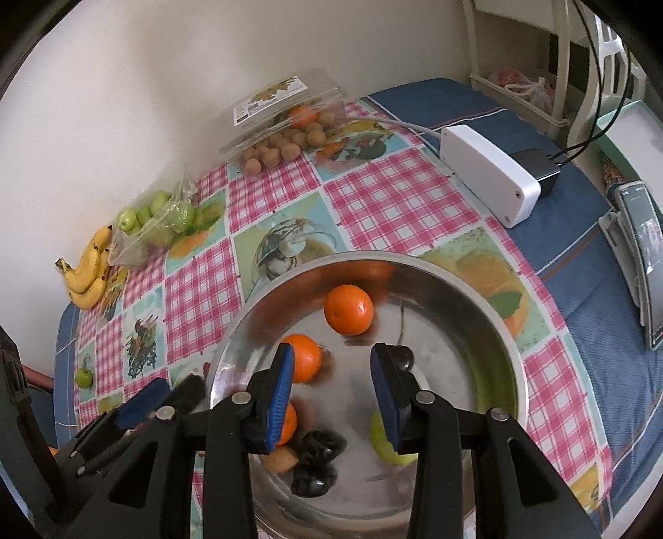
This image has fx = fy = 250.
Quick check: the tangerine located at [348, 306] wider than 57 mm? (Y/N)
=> N.
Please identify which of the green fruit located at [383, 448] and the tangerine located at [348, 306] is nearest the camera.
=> The green fruit.
